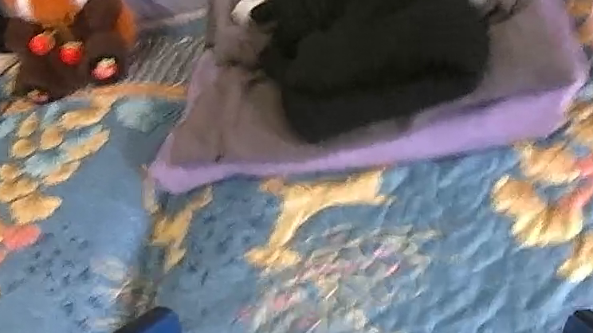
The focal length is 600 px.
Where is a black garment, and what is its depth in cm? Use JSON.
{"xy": [380, 37], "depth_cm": 43.8}
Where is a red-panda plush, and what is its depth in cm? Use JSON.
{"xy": [70, 30], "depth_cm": 66.6}
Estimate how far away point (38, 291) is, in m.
0.492
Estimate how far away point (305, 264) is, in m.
0.441
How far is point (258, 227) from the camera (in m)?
0.486
